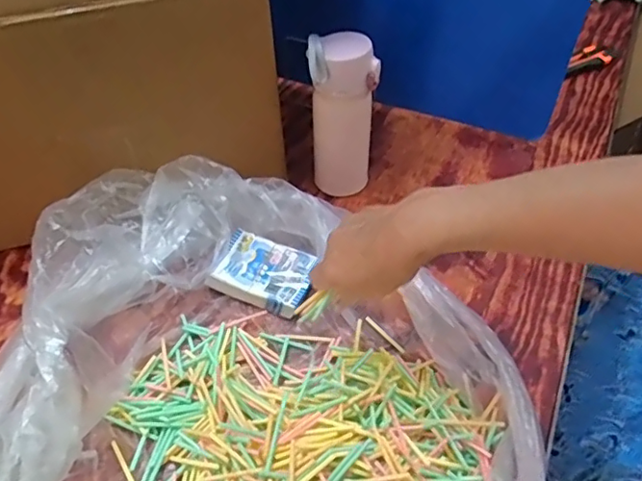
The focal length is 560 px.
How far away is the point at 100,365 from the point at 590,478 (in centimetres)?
61.4

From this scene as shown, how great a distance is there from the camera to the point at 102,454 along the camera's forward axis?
1.621 feet

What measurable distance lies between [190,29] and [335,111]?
0.579 ft

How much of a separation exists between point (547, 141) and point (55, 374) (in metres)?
0.681

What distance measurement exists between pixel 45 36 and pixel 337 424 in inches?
17.31

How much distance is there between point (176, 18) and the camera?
1.810ft

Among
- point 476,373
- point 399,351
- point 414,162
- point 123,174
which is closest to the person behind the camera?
point 476,373

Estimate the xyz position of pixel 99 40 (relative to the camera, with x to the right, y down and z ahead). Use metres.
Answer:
(-0.213, -0.192, 0.540)

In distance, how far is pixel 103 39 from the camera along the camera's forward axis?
1.777 ft

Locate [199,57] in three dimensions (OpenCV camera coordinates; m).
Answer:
(-0.127, -0.193, 0.588)

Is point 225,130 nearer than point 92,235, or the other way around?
point 92,235

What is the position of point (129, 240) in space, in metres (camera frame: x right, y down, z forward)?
(-0.199, 0.000, 0.581)

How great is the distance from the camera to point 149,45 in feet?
1.852

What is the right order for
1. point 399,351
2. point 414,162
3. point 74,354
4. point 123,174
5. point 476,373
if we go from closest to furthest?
point 74,354 → point 476,373 → point 399,351 → point 123,174 → point 414,162

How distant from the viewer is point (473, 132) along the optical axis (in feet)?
2.646

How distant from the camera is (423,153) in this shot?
2.536 ft

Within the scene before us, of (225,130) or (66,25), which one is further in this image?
(225,130)

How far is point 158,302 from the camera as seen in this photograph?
1.953ft

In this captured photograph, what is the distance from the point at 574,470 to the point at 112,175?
0.674m

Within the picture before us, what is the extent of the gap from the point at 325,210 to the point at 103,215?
0.772 feet

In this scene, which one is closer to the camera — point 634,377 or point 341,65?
point 341,65

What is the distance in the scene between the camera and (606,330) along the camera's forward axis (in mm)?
880

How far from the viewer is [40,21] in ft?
1.667
